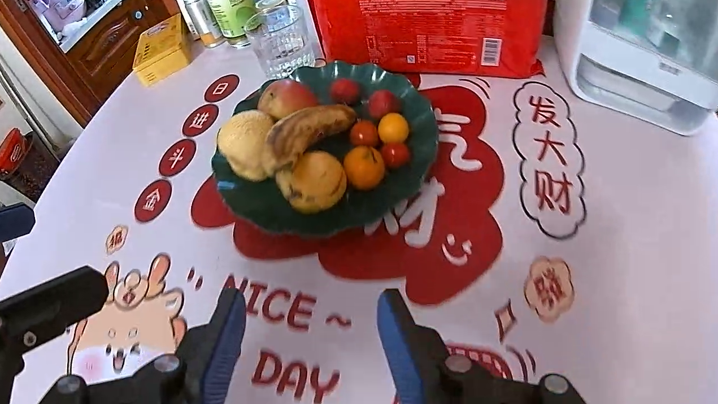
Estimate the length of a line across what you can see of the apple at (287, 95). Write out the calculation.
Real size: about 5.8 cm
Edges: (257, 107), (309, 88)
Size in the image = sqrt((309 - 257)^2 + (107 - 88)^2) = 55 px
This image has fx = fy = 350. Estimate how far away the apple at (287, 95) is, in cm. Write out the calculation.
Depth = focal length * real size / size in the image = 350 * 5.8 / 55 = 36.9 cm
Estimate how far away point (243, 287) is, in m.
0.306
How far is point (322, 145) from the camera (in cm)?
36.1
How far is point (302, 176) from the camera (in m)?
0.289
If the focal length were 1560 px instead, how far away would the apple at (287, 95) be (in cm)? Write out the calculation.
Depth = focal length * real size / size in the image = 1560 * 5.8 / 55 = 164.5 cm
